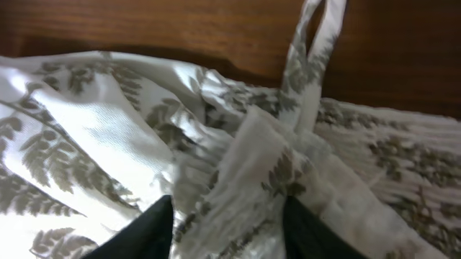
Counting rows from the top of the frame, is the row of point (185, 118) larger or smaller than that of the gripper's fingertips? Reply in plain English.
The row number is smaller for point (185, 118).
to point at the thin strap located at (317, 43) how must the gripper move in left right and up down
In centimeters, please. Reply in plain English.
Go 4.8 cm right and 6.1 cm up.
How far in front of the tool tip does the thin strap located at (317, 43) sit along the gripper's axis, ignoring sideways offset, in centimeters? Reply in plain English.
6.4 cm in the pointing direction.
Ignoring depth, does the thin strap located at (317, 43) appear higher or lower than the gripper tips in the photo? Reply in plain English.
The thin strap located at (317, 43) is higher in the photo.
